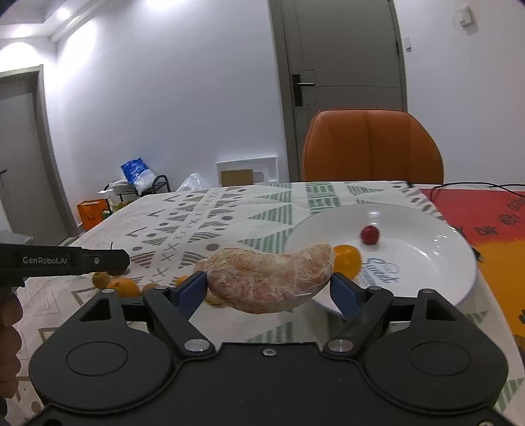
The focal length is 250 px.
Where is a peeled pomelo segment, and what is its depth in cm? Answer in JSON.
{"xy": [266, 279], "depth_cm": 13.0}
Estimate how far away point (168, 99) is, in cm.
163.5
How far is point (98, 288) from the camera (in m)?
0.258
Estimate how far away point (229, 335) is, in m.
0.196
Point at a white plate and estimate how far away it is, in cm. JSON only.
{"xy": [426, 262], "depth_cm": 23.3}
